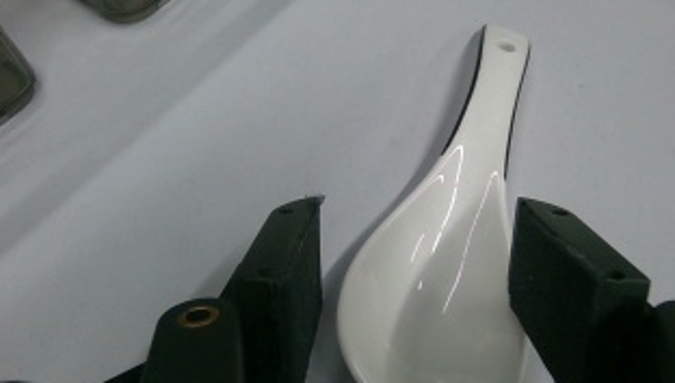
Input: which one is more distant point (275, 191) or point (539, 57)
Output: point (539, 57)
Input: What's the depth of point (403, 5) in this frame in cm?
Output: 17.0
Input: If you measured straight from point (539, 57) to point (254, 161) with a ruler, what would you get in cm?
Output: 10.5
